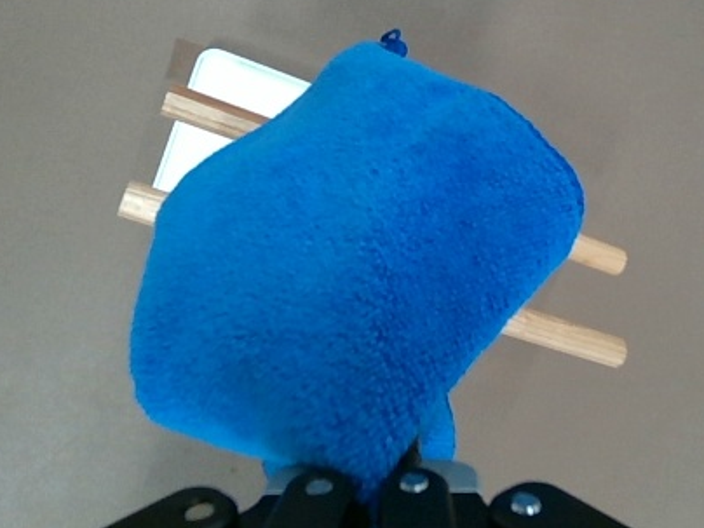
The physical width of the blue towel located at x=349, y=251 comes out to 8.8 cm.
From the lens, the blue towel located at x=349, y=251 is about 15.7 cm away.
